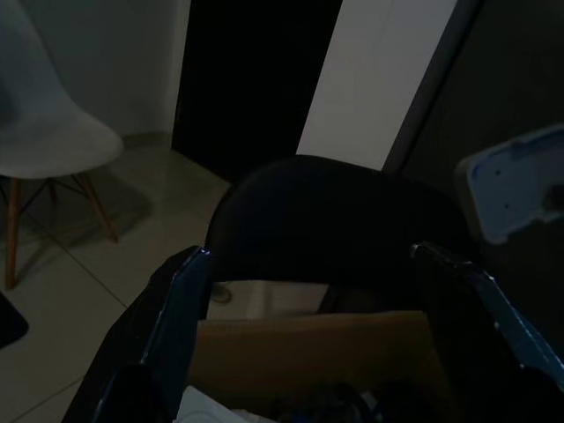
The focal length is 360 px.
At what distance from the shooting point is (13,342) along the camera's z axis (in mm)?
882

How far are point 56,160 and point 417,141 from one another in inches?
34.39

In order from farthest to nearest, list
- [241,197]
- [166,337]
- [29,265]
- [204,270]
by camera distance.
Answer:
[29,265], [241,197], [204,270], [166,337]

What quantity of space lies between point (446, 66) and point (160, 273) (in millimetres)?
617

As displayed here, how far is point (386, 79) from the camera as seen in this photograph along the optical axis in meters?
0.519

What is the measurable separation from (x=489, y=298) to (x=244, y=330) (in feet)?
1.173

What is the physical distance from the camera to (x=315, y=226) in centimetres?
49.8

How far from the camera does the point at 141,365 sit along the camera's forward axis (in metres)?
0.065

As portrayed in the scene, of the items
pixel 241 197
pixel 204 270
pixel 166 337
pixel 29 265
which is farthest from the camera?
pixel 29 265

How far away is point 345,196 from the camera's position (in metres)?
0.512

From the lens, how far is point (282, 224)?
484mm

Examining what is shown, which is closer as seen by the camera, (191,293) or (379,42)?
(191,293)

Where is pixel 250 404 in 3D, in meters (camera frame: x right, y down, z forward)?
(-0.046, 0.252, 0.462)

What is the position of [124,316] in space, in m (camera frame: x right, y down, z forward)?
(-0.034, 0.023, 0.076)

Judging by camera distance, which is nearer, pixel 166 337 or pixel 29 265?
pixel 166 337

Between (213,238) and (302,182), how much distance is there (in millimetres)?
141

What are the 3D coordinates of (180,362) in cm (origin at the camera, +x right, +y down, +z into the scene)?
(-2.4, 3.5, 8.1)

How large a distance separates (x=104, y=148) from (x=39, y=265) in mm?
420

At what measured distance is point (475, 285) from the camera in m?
0.079

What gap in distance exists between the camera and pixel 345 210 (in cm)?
51.1

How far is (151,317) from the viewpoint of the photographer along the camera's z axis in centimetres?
7.4

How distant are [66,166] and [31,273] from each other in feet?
1.272

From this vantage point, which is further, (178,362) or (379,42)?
(379,42)
